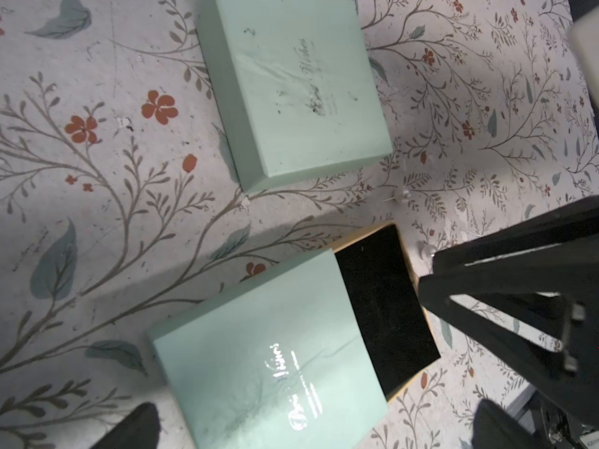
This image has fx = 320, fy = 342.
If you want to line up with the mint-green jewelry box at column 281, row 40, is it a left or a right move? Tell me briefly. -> Should be left.
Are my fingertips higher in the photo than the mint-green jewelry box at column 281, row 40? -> No.
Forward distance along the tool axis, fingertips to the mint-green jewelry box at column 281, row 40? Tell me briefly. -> About 129 millimeters along the axis.
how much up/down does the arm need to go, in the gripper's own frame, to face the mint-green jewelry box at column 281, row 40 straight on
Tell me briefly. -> 99 millimeters up.
